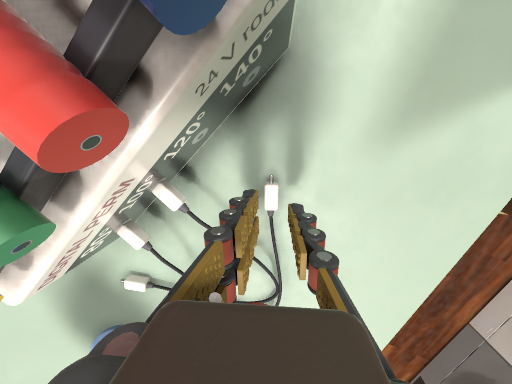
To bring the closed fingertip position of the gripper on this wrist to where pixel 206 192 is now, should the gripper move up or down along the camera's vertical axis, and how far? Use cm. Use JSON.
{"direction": "up", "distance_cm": 2.4}

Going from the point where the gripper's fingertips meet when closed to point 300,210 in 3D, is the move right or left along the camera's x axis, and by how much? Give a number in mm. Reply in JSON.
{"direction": "right", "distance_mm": 23}

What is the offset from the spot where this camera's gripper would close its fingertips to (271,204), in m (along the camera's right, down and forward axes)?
(0.003, -0.011, 0.049)

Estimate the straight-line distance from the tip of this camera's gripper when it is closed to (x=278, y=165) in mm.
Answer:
75

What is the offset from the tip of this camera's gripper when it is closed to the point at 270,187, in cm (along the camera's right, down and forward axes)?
(0.1, -3.0, 4.3)

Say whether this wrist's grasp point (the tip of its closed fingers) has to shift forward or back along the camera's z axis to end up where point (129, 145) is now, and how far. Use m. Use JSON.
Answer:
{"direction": "back", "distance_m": 0.063}

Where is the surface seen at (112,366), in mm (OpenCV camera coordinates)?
(-30, 37, 42)

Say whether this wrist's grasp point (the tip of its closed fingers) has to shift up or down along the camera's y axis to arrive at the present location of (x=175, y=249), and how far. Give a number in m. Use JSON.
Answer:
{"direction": "down", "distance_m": 0.051}

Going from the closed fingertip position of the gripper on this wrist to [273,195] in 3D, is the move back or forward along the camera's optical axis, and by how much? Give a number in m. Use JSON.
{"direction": "forward", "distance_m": 0.046}

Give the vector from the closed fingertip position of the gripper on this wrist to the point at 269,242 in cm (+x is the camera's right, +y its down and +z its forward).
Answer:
(0.3, 3.8, 8.0)

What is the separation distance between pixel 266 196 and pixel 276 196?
1.1 cm

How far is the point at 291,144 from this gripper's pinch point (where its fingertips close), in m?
0.090

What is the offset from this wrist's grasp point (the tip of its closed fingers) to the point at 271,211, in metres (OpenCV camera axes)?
(0.003, -0.003, 0.055)

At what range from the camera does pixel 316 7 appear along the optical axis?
0.575ft

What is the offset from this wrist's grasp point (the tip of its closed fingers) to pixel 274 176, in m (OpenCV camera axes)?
(0.007, -0.042, 0.055)

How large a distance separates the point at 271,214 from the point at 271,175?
44 mm

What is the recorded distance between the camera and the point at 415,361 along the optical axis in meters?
1.294

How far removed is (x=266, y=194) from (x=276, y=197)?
11 millimetres

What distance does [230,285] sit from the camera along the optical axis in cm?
10.8

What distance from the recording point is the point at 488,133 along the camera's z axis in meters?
0.190
